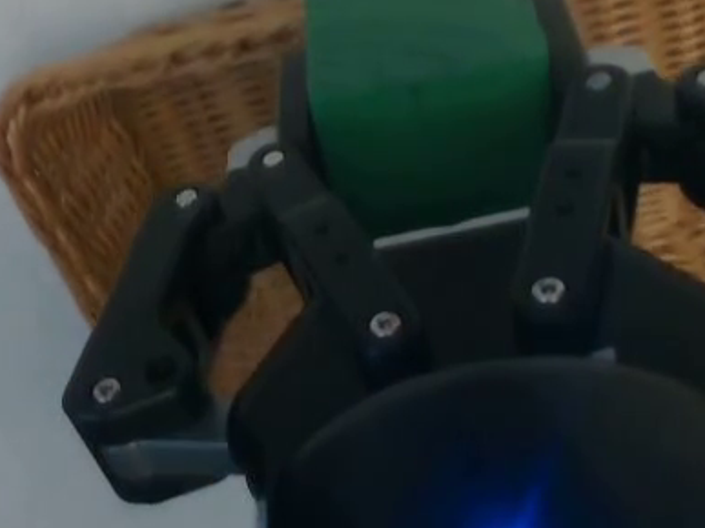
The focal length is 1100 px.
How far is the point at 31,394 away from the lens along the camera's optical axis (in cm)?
55.8

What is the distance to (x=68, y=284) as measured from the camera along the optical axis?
0.420 m

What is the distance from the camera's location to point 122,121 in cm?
42.8

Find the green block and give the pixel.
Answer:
[427,93]

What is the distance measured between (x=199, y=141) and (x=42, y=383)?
188 millimetres

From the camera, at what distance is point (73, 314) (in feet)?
1.707

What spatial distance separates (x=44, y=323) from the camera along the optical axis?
1.724 feet

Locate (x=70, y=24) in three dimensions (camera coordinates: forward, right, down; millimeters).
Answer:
(419, -109, -93)

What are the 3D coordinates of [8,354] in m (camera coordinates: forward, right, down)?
(0.540, -0.170, 0.045)

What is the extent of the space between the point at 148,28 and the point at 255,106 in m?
0.051

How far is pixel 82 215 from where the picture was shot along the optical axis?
16.24 inches

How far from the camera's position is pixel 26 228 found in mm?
487

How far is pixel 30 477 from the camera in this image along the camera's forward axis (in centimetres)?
60.2
